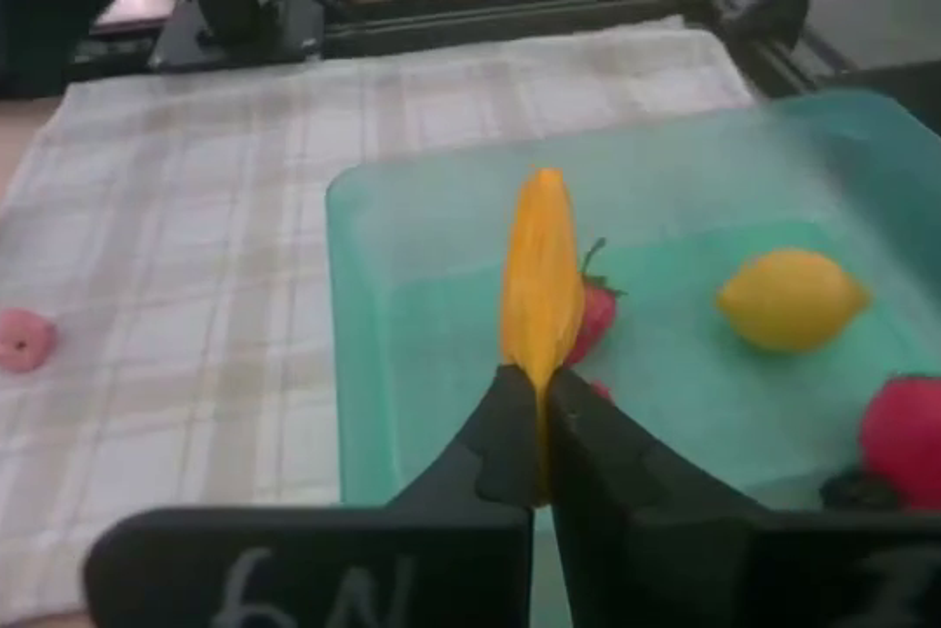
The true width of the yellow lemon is 5 centimetres.
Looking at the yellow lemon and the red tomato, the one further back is the yellow lemon.
